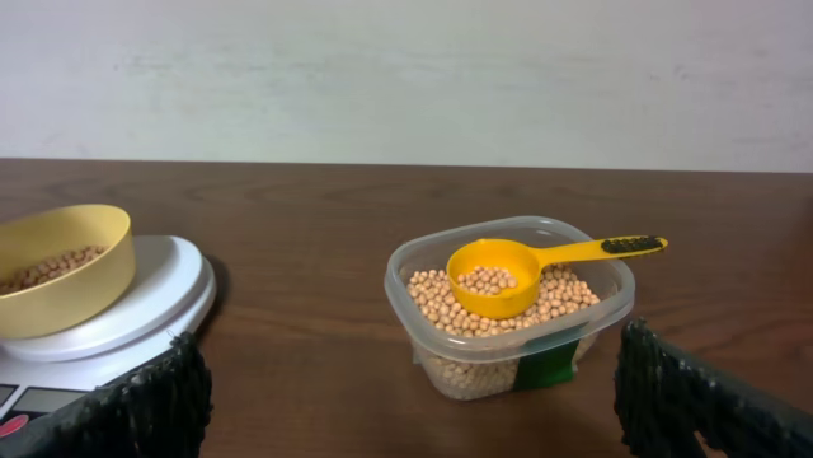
[request] How far do I need to slide sideways to line up with the pale yellow bowl at pixel (x=41, y=311)?
[reply] 230 mm left
[request] From the wrist camera view, is the yellow scoop at pixel (x=489, y=252) on the gripper's left side?
[reply] nope
[request] What's the distance to the pale yellow bowl at pixel (x=41, y=311) from the camera position?
[reply] 259 mm
[request] camera to the yellow scoop at pixel (x=489, y=252) distance pls
[reply] 311 mm
